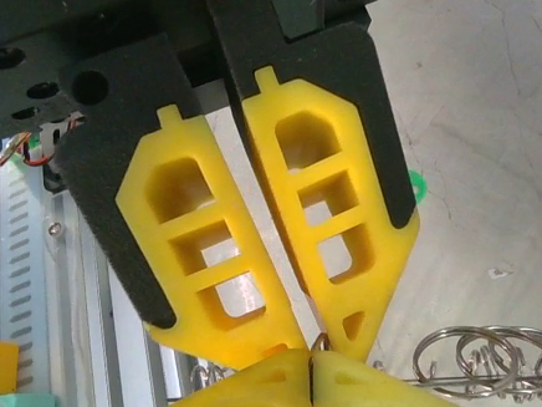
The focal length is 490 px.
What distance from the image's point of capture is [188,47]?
0.103 meters

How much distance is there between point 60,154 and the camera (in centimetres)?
8.5

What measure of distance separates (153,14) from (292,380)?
67 millimetres

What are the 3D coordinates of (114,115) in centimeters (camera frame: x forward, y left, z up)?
(8.5, 2.7, 1.5)

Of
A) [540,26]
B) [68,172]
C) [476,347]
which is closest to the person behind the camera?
[68,172]

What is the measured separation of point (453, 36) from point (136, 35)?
0.847ft

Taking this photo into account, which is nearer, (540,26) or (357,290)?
(357,290)

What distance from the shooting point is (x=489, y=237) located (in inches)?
9.80

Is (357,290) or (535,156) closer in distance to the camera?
(357,290)

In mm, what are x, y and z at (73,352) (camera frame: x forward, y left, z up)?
(318, 124, -94)

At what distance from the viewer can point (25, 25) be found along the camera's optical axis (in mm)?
81

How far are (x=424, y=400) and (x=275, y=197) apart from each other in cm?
4.2

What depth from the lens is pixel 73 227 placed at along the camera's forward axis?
35.4 centimetres

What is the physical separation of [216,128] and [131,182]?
0.849 ft

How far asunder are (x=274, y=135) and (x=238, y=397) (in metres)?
0.044

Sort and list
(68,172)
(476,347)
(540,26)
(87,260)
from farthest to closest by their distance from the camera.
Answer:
1. (87,260)
2. (540,26)
3. (476,347)
4. (68,172)

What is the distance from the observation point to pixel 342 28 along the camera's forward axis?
86 mm

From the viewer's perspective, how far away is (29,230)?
36.8 centimetres

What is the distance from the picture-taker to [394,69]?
11.97 inches

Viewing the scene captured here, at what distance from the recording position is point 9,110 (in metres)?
0.100

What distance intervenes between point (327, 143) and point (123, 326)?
25.7 cm

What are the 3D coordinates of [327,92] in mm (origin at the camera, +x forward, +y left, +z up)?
(87, -10, 20)

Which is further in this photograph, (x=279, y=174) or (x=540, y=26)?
(x=540, y=26)
